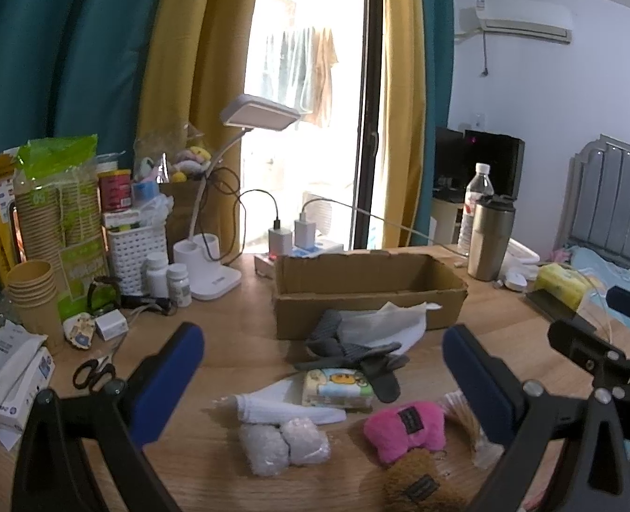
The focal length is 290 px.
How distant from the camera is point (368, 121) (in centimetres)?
127.2

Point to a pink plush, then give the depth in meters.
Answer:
(407, 425), 0.206 meters

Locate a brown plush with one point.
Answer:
[421, 489]

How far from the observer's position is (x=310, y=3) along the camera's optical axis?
1.410m

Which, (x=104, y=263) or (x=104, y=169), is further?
(x=104, y=169)

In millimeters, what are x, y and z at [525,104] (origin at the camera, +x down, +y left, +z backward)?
(-1122, -1583, -1505)

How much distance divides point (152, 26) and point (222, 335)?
0.692 m

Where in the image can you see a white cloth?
(388, 320)

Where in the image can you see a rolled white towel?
(285,411)

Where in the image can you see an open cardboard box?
[369, 292]

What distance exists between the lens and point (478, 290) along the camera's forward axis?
0.483 m

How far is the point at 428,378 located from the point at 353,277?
0.211 meters

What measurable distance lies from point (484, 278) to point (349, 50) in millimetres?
1698

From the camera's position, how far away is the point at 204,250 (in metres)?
0.452

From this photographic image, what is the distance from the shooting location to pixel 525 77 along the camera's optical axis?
1.426 metres

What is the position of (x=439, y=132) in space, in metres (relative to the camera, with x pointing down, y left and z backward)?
(-0.756, -0.765, -1.540)

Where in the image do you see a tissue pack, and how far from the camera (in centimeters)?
(339, 387), 24.8 centimeters

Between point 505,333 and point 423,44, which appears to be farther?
point 423,44

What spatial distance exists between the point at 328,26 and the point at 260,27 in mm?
459

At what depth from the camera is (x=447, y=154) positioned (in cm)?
164.9

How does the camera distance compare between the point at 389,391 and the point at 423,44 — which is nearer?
the point at 389,391

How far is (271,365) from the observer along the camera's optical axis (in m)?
0.314

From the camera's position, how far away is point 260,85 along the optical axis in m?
1.623
